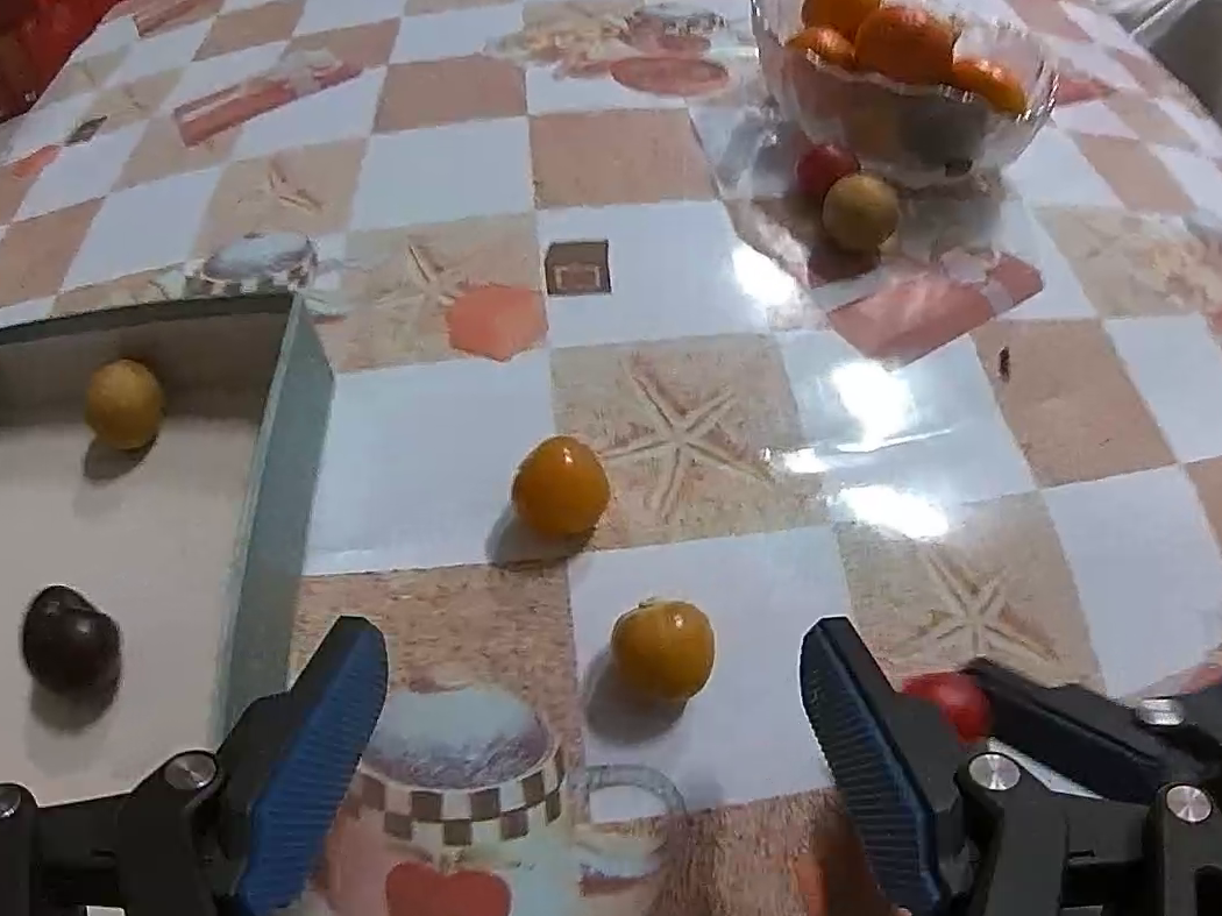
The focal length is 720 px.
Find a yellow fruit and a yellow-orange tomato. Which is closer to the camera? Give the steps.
Yellow fruit: pixel (666, 639), depth ≈ 13.8 cm
Yellow-orange tomato: pixel (562, 491), depth ≈ 15.8 cm
Compare the depths: 13.8 < 15.8
Answer: yellow fruit
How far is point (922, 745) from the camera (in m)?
0.081
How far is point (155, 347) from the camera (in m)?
0.179
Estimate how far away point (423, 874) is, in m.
0.128
